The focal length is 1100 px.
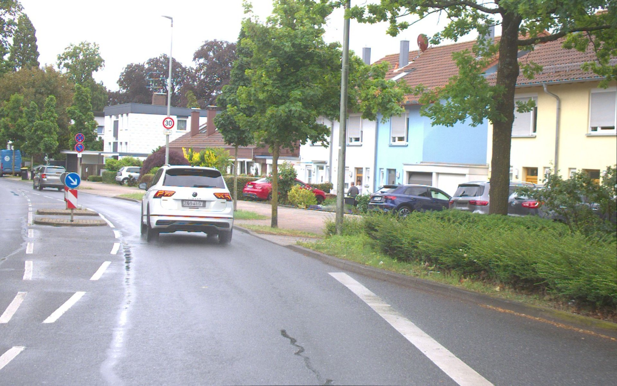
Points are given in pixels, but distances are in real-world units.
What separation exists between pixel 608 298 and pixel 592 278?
0.98 ft

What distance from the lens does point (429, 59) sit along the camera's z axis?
190 ft

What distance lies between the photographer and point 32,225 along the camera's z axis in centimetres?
2869

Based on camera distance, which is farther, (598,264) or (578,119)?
(578,119)

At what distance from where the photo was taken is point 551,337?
10514mm

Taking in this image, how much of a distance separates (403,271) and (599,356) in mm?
6397

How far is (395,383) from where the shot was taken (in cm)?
800

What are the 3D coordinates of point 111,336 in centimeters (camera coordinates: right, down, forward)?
(-181, 136, 1021)

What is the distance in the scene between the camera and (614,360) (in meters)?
9.22

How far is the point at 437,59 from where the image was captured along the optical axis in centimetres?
5699

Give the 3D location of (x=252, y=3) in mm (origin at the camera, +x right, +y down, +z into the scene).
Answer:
(-1499, -5101, 30443)

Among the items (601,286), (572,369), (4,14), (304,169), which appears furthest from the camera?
(304,169)

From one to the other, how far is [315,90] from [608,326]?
20.3 meters

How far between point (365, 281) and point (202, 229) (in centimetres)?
773

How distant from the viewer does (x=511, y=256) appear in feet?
42.7

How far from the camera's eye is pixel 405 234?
1659cm

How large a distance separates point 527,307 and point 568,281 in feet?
2.11

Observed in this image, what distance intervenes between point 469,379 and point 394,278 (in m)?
7.25

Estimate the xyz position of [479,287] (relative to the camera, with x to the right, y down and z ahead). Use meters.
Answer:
(2.11, 1.19, 13.46)

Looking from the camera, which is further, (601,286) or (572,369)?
(601,286)

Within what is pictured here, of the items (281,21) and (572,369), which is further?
(281,21)

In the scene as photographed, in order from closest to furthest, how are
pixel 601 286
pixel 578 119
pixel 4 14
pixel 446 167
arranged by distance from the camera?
pixel 601 286 → pixel 4 14 → pixel 578 119 → pixel 446 167

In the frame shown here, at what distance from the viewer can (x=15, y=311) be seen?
11.8 m
